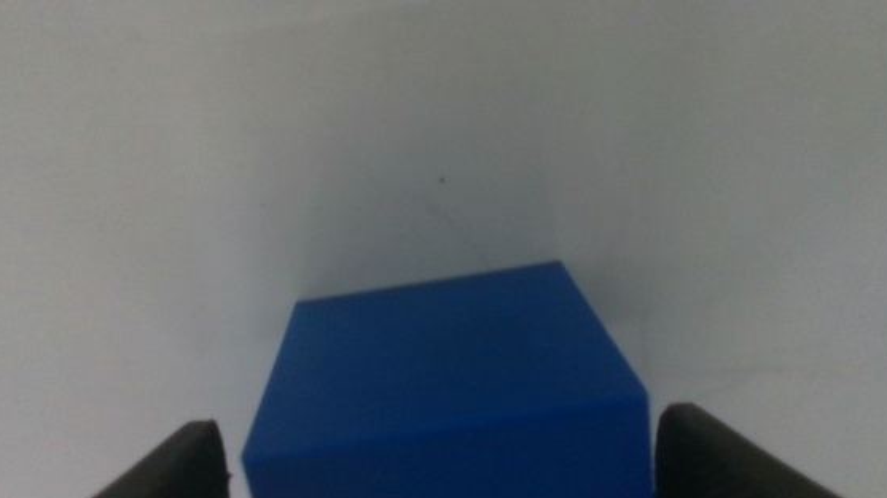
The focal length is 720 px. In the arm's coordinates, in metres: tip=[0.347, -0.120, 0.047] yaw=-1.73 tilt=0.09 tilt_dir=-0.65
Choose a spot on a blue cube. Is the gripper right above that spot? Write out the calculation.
Blue cube: at (449, 416)
Spot straight below the gripper: (455, 463)
Gap right in the picture ≈ -0.001 m
Gap up in the picture ≈ 0.021 m
Picture right, in the arm's axes = (cos(yaw), sin(yaw)) = (cos(-1.73), sin(-1.73)) = (-0.159, -0.987)
Picture up, in the arm's axes = (-sin(yaw), cos(yaw)) = (0.987, -0.159)
Move = gap right × picture right + gap up × picture up = -0.001 × (-0.159, -0.987) + 0.021 × (0.987, -0.159) = (0.021, -0.002) m
Goal = tip + move = (0.347, -0.120) + (0.021, -0.002) = (0.368, -0.122) m
Distance to move = √(0.021² + (-0.002)²) = 0.021 m
Lined up (within 0.02 m)? 0.021 ≥ 0.02, so no
